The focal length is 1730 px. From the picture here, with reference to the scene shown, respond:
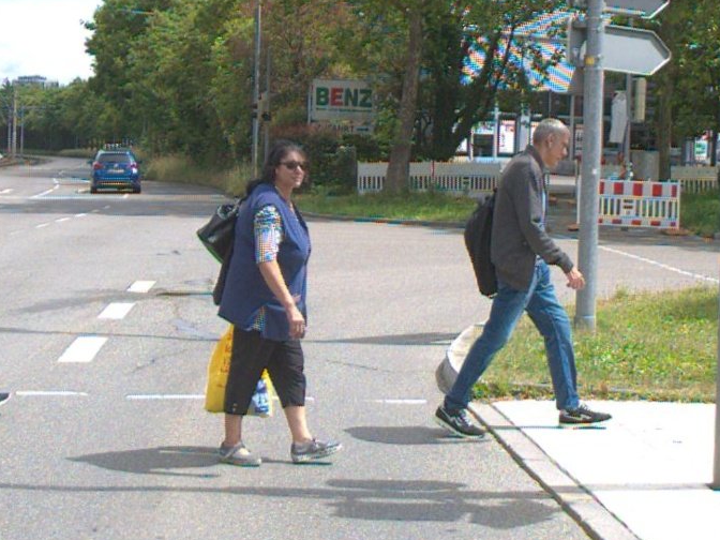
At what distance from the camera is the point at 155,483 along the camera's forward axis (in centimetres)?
820

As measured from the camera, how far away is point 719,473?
8486mm

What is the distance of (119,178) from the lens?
5814cm

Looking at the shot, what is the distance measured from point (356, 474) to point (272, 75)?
4307 cm

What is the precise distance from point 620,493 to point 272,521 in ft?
5.31

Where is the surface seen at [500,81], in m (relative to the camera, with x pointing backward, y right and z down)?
(-53.87, 4.38, -5.59)

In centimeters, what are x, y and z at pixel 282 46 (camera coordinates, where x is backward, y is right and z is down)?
(-5824, -263, -721)

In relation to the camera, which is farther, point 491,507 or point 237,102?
point 237,102

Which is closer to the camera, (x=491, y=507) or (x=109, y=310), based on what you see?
(x=491, y=507)

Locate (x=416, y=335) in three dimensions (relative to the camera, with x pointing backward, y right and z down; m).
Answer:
(-14.79, 0.48, 0.53)

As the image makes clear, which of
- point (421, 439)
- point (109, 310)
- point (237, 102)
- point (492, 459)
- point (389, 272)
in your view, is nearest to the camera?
point (492, 459)

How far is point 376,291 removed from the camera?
1906 centimetres

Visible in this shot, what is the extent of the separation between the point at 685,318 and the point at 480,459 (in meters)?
6.80

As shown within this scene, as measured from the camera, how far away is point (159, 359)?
12.8m

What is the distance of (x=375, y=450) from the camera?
9.32 m

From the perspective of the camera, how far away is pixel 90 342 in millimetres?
13637

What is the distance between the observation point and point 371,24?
161 feet

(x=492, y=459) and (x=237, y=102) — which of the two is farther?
(x=237, y=102)

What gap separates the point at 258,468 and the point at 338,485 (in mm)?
596

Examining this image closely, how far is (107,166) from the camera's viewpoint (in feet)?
191

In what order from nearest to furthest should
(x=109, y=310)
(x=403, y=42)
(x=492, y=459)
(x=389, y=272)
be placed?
(x=492, y=459), (x=109, y=310), (x=389, y=272), (x=403, y=42)

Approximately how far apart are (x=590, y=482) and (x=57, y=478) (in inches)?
99.3

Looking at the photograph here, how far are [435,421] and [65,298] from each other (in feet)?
25.6
